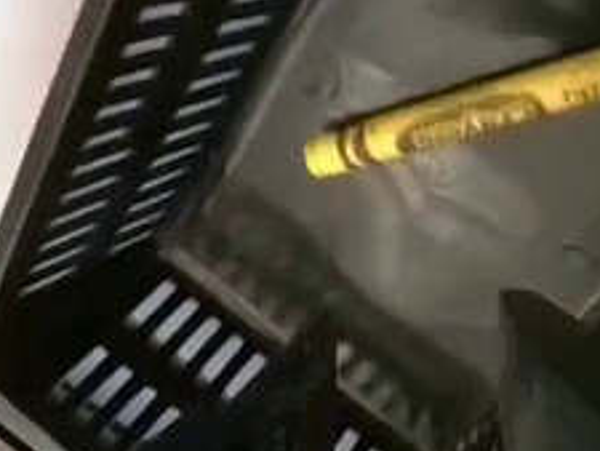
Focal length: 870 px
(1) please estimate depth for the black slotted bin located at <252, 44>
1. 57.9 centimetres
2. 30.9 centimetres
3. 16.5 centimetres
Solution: 3
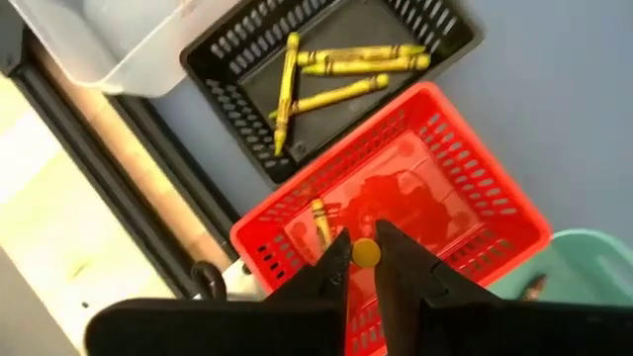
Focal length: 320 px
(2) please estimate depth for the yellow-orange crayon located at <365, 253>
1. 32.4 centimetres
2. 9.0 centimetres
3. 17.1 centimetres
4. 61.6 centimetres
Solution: 2
